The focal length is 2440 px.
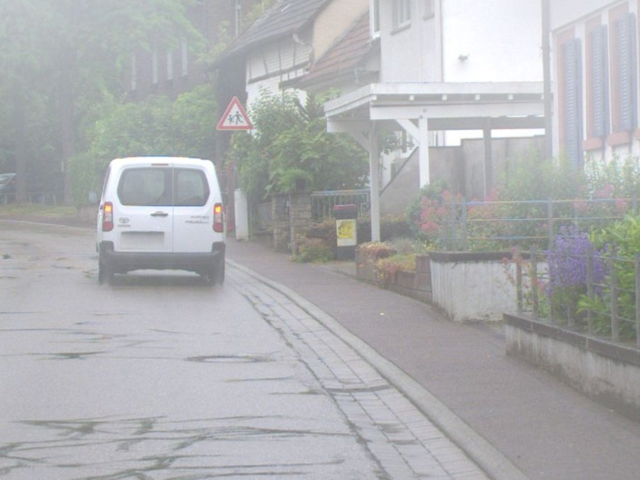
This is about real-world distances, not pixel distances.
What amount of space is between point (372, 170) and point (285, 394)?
28.3 metres

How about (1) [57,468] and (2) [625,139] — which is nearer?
(1) [57,468]

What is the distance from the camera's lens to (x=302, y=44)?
62.2 m

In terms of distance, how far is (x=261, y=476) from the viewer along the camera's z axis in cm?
1266

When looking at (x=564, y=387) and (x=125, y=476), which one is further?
(x=564, y=387)

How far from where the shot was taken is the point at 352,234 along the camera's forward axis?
1627 inches

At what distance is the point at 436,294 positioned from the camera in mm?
28672

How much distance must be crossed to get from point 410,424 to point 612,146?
16.4 metres

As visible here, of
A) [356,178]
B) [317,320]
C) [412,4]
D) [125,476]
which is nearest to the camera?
[125,476]

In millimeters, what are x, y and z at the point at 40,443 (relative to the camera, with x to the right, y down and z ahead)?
(-1632, 1181, 14306)

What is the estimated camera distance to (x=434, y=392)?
17.3 m

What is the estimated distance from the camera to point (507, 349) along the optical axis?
21525mm

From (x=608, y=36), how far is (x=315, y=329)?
27.6 ft

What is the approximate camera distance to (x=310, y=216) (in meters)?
45.7

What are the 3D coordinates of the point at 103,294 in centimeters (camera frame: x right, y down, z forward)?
(-276, 68, 3115)

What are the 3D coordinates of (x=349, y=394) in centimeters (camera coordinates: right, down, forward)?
(22, 113, 1789)

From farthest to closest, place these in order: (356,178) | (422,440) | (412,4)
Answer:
1. (412,4)
2. (356,178)
3. (422,440)

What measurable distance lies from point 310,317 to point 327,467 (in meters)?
13.9

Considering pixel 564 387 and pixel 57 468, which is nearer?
pixel 57 468

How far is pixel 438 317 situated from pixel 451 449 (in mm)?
11410

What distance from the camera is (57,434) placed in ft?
47.9

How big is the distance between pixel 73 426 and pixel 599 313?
370 cm

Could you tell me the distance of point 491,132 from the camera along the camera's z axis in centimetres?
4080
